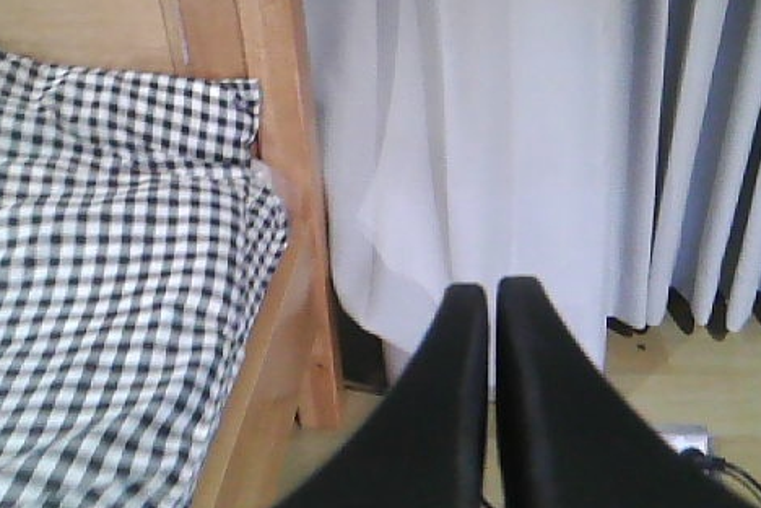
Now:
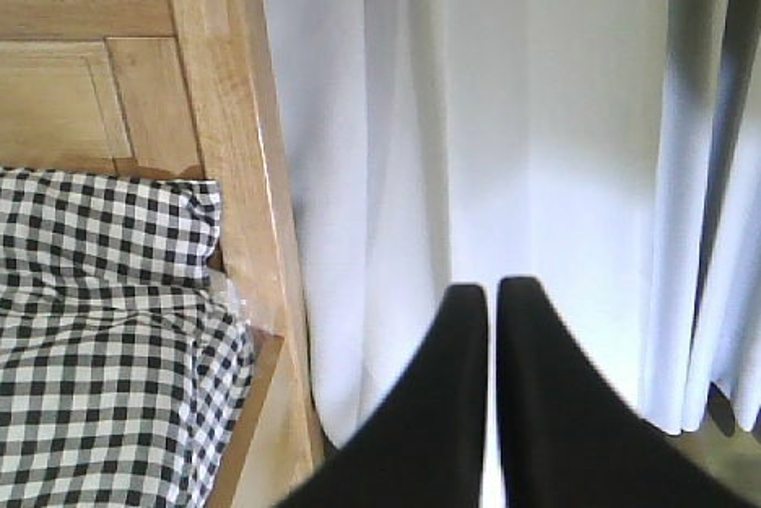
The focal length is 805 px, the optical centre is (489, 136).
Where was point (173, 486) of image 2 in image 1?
[236, 287]
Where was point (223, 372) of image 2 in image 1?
[264, 229]
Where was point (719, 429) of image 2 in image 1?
[679, 327]
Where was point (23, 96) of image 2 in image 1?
[102, 8]
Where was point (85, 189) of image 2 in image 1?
[151, 85]
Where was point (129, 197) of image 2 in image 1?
[187, 92]
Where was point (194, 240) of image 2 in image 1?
[239, 128]
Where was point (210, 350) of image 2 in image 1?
[254, 211]
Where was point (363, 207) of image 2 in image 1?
[373, 113]
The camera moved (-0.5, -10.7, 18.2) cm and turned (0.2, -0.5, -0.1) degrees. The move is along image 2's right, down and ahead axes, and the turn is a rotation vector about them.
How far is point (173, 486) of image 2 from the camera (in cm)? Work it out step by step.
Same point in image 1: (236, 287)
Lens distortion: small
With the camera's turn undone = (236, 287) rotated by (-0.2, 0.5, 0.1) degrees = (243, 289)
Shift in y = 289 - 486 = -197 px
Pixels from centre = 289 - 136 = 153 px
Depth = (focal length * move down - pixels from centre * move ahead) / shift = (805 * (-10.7) - 153 * 18.2) / (-197) = (-8613.5 - 2784.6) / (-197) = -11398.1 / (-197) = 57.9 cm
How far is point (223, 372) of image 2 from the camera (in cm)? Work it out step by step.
Same point in image 1: (264, 229)
Lens distortion: small
With the camera's turn undone = (264, 229) rotated by (-0.2, 0.5, 0.1) degrees = (271, 231)
Shift in y = 231 - 372 = -141 px
Pixels from centre = 231 - 136 = 95 px
Depth = (focal length * move down - pixels from centre * move ahead) / shift = (805 * (-10.7) - 95 * 18.2) / (-141) = (-8613.5 - 1729) / (-141) = -10342.5 / (-141) = 73.4 cm
